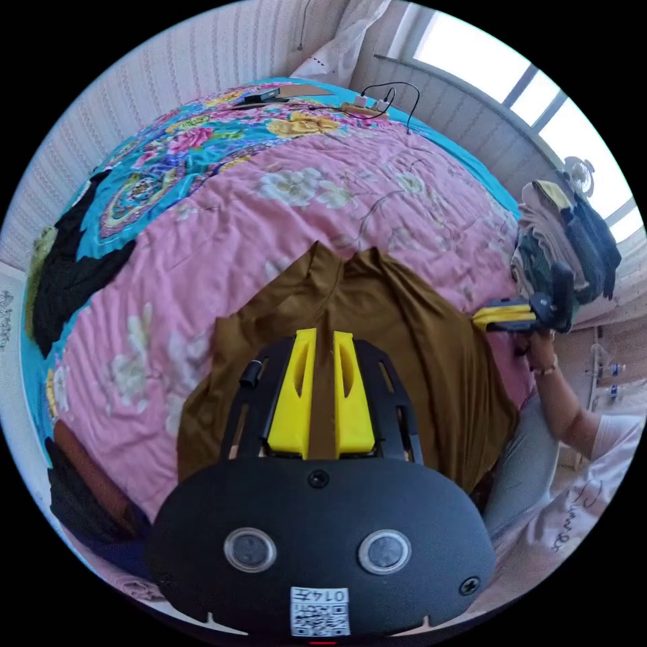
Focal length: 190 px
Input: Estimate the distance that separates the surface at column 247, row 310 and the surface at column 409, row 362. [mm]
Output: ~255 millimeters
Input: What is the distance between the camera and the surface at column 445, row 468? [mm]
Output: Depth: 242 millimeters.
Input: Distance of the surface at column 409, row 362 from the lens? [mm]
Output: It's about 272 millimeters away.
